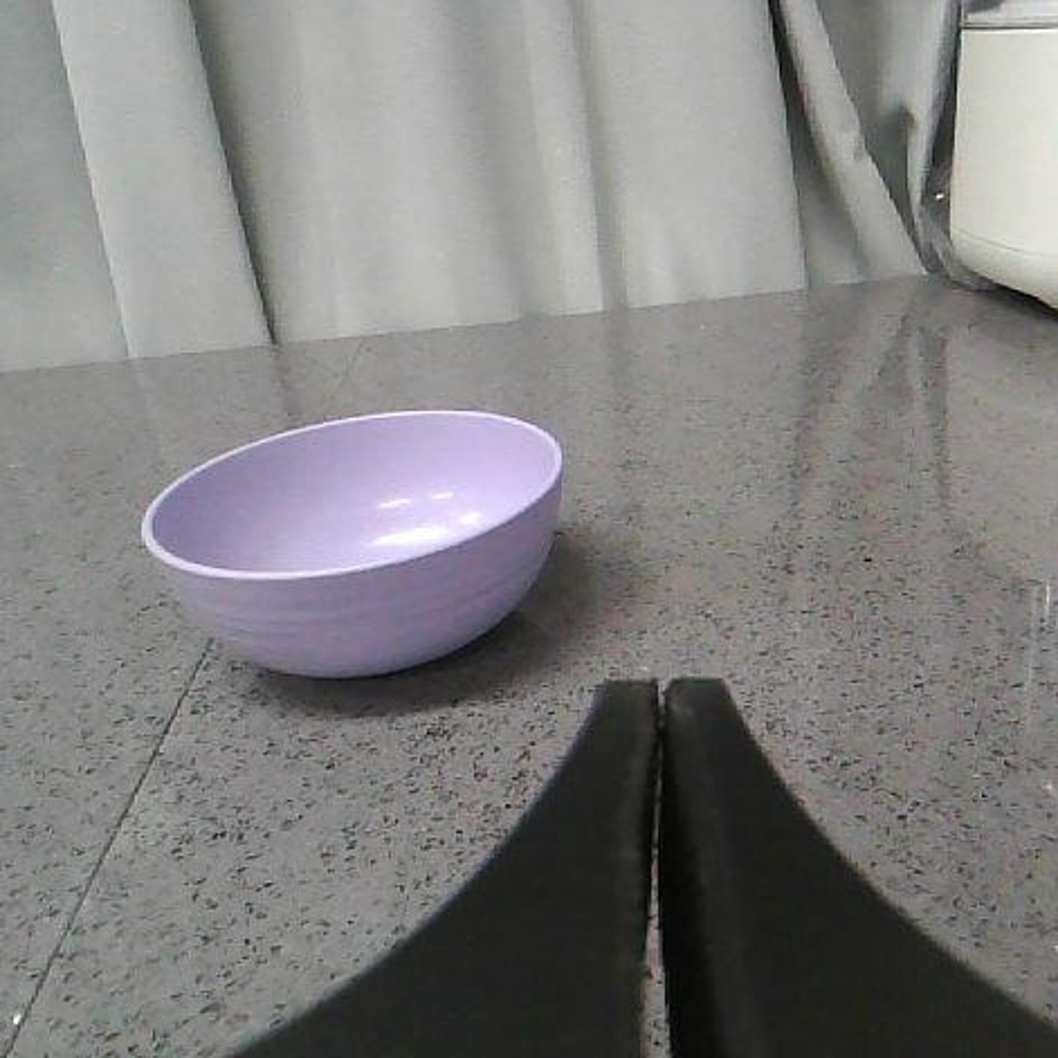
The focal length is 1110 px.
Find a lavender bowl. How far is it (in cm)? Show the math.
Position in the image: (367, 591)
Edge pixels: (170, 584), (558, 507)
Size in the image = √((558 − 170)² + (584 − 507)²) = 396 px
Actual size ≈ 11.6 cm
Distance from the camera = focal length × actual size ÷ size in the image = 1110 × 11.6 ÷ 396 = 32.5 cm
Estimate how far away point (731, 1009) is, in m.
0.06
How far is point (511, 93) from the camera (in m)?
0.75
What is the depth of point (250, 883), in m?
0.28
